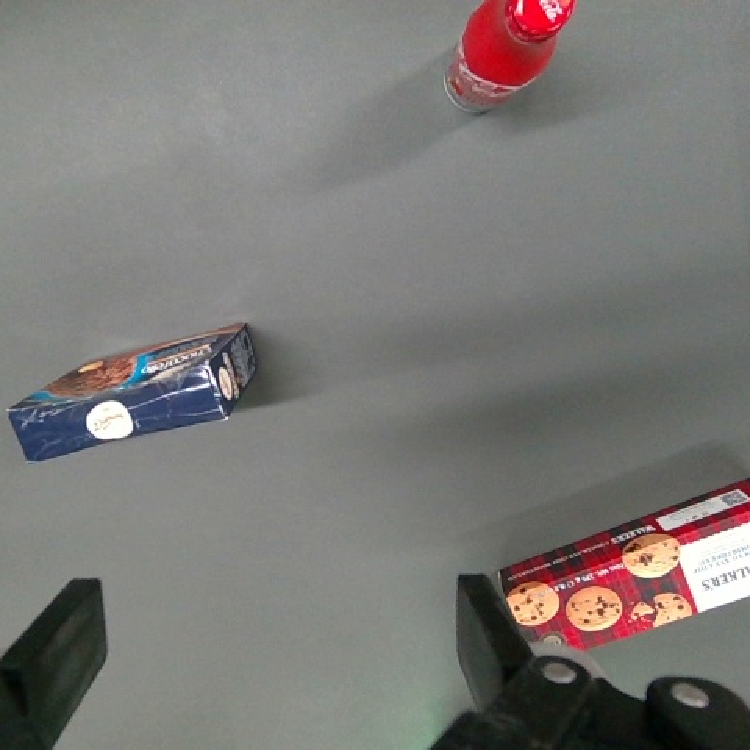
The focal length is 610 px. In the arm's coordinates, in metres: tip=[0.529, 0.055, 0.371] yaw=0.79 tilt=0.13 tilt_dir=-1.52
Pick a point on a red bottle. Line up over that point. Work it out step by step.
Red bottle: pixel (505, 50)
Spot straight below the gripper: (340, 336)
Gap right in the picture ≈ 0.092 m
Gap up in the picture ≈ 0.177 m
Picture right, in the arm's axes = (cos(yaw), sin(yaw)) = (cos(0.79), sin(0.79)) = (0.704, 0.710)
Picture up, in the arm's axes = (-sin(yaw), cos(yaw)) = (-0.710, 0.704)
Move = gap right × picture right + gap up × picture up = 0.092 × (0.704, 0.710) + 0.177 × (-0.710, 0.704) = (-0.061, 0.190) m
Target = tip + move = (0.529, 0.055) + (-0.061, 0.190) = (0.468, 0.245) m
Length of the move = √((-0.061)² + 0.190²) = 0.200 m
Lined up already (within 0.02 m)? 0.200 ≥ 0.02, so no
